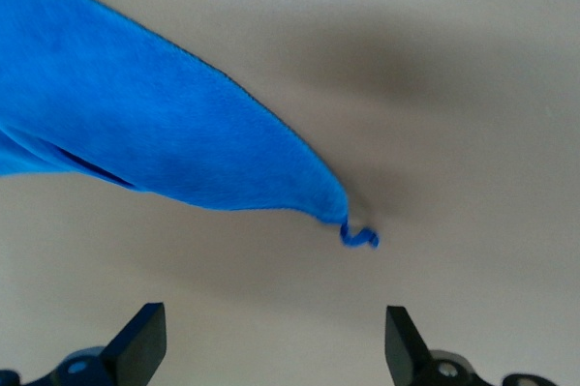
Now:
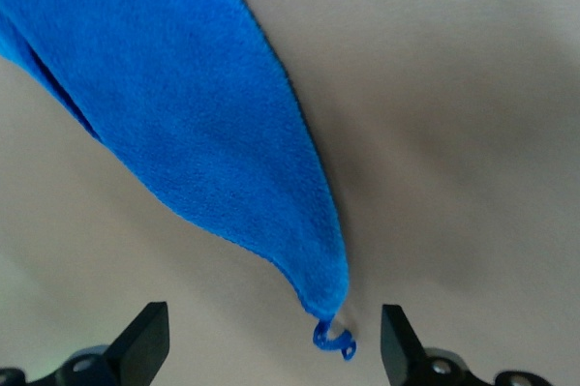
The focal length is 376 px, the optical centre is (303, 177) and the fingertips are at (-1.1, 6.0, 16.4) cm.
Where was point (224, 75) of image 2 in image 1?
[188, 97]
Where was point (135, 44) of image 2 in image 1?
[124, 111]
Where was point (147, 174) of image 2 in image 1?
[173, 190]
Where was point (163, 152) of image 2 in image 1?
[176, 169]
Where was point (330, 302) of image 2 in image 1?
[336, 207]
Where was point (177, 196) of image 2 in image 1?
[201, 194]
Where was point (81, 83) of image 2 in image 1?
[103, 154]
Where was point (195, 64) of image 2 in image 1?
[167, 100]
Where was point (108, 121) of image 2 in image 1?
[132, 169]
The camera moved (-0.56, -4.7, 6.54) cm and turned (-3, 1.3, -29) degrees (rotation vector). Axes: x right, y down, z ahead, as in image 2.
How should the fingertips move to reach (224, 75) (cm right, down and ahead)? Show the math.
Match in image 1: (188, 97)
Lens distortion: small
Without the rotation = (188, 97) rotated by (3, -1.3, 29) degrees = (237, 27)
Parallax in y = 27 - 75 = -48 px
Pixels from centre = 27 - 177 = -150 px
Depth = (focal length · move down - pixels from centre · move ahead) / parallax = (376 · (-4.7) - (-150) · 6.54) / (-48) = (-1767.2 - (-981)) / (-48) = -786.2 / (-48) = 16.4 cm
Right of the camera = (x - centre x) · depth / focal length = (224 - 303) · 16.4 / 376 = -3.4 cm
Down from the camera = (y - centre y) · depth / focal length = (75 - 177) · 16.4 / 376 = -4.4 cm
From the fingertips = (right, down, depth) - fingertips = (-3.4, -4.4, 16.4) - (-1.1, 6.0, 16.4) = (-2.3, -10.4, 0.0) cm
Between the fingers? no
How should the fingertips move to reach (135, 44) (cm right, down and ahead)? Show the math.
Match in image 1: (124, 111)
Lens distortion: small
Without the rotation = (124, 111) rotated by (3, -1.3, 29) degrees = (172, 7)
Parallax in x = 172 - 135 = 37 px
Pixels from centre = 172 - 303 = -131 px
Depth = (focal length · move right - pixels from centre · move ahead) / parallax = (376 · (-0.56) - (-131) · 6.54) / 37 = (-210.56 - (-856.74)) / 37 = 646.18 / 37 = 17.5 cm
Right of the camera = (x - centre x) · depth / focal length = (135 - 303) · 17.5 / 376 = -7.8 cm
Down from the camera = (y - centre y) · depth / focal length = (44 - 177) · 17.5 / 376 = -6.2 cm
From the fingertips = (right, down, depth) - fingertips = (-7.8, -6.2, 17.5) - (-1.1, 6.0, 16.4) = (-6.7, -12.2, 1.1) cm
Between the fingers? no
